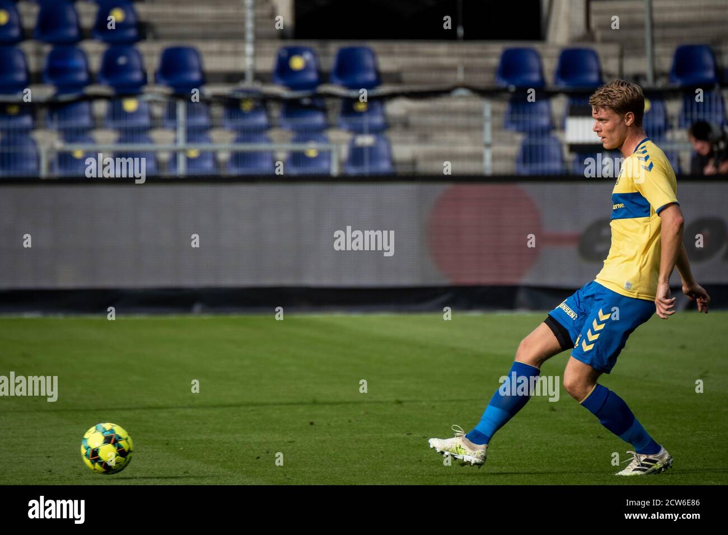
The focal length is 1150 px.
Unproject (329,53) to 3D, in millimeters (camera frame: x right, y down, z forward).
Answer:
(-737, -4585, 24641)

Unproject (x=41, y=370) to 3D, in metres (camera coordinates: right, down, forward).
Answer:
(-3.40, 1.09, 12.16)

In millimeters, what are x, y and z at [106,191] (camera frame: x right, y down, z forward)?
(-3920, -1154, 17500)

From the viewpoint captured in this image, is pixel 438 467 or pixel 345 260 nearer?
pixel 438 467

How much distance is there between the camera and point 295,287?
693 inches

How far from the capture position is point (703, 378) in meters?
11.4

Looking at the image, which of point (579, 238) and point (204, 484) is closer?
point (204, 484)

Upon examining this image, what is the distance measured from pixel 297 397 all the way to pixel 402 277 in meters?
7.26

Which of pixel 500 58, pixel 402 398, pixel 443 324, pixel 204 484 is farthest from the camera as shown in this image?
pixel 500 58

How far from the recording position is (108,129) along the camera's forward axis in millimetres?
19016

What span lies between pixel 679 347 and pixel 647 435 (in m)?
7.04

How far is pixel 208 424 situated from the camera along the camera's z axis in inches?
360

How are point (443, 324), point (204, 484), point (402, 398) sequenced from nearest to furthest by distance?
point (204, 484), point (402, 398), point (443, 324)

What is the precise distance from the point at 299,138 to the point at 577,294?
12.2 metres

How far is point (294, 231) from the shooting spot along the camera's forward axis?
57.6 ft

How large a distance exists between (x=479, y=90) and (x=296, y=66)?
657 centimetres

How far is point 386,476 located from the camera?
704 centimetres

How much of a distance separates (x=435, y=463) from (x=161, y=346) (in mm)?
7284

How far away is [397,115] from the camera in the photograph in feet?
59.2

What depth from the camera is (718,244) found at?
17500mm

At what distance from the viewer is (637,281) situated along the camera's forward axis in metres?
6.63

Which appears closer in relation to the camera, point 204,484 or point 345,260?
point 204,484

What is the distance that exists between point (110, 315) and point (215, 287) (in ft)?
5.34
